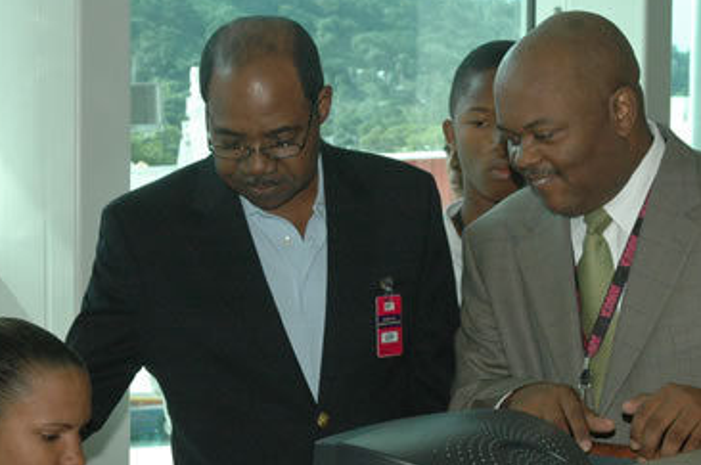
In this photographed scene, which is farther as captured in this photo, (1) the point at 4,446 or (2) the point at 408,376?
(2) the point at 408,376

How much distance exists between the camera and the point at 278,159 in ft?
7.60

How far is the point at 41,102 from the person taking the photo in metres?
3.50

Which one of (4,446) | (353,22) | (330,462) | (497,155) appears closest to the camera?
(330,462)

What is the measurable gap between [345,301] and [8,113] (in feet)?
4.69

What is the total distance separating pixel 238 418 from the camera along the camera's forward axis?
2446mm

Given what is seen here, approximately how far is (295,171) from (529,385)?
0.55 m

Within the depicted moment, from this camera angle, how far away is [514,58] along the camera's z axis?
2.35 m

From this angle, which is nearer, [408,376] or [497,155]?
[408,376]

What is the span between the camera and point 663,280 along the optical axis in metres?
2.31

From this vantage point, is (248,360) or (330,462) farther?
(248,360)

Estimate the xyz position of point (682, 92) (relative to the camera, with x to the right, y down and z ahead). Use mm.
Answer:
(1437, -604, 5943)

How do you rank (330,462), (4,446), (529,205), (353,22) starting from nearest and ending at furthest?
(330,462)
(4,446)
(529,205)
(353,22)

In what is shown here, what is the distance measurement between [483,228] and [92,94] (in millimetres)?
1281

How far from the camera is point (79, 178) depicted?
3.44 meters

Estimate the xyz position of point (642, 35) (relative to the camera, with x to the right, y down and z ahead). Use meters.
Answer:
(1.10, -0.75, 5.20)

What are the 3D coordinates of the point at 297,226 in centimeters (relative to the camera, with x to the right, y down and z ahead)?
(-10, -1, 259)

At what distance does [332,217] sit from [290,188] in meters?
0.22

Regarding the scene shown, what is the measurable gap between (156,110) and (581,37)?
172cm

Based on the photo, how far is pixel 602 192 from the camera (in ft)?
7.66

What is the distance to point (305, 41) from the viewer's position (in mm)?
2429

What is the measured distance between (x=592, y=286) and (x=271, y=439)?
630 mm

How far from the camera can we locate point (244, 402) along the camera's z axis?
2440 mm
